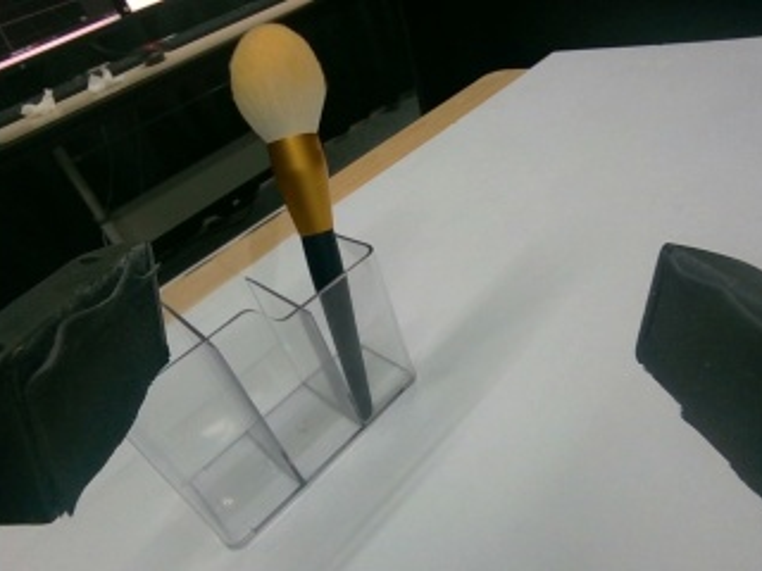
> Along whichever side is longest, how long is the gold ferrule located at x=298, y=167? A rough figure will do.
5 cm
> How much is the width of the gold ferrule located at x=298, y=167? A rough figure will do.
2 cm
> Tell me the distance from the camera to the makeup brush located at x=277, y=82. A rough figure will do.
22 cm
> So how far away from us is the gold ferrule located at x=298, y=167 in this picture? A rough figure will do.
23 cm
